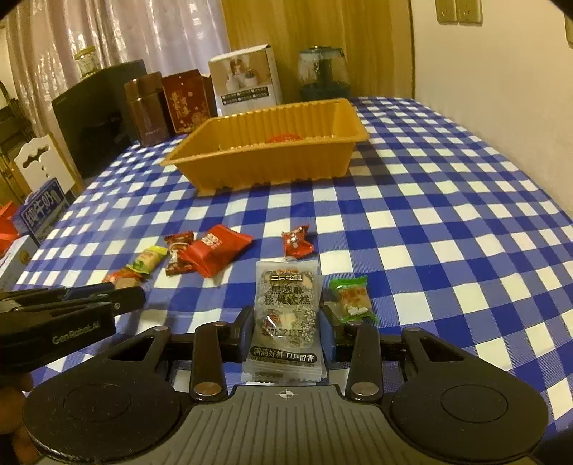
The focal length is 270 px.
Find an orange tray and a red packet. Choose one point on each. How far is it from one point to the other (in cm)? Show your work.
Orange tray: pixel (227, 152), depth ≈ 30.3 cm
Red packet: pixel (219, 246), depth ≈ 24.3 cm
Difference across the image ≈ 11.4 cm
Depth difference = 30.3 − 24.3 = 6.0 cm
Total distance = √(difference across the image² + depth difference²) = √(11.4² + 6.0²) = 12.9 cm
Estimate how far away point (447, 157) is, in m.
0.35
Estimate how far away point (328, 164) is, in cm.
32.2
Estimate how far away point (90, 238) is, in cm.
32.7
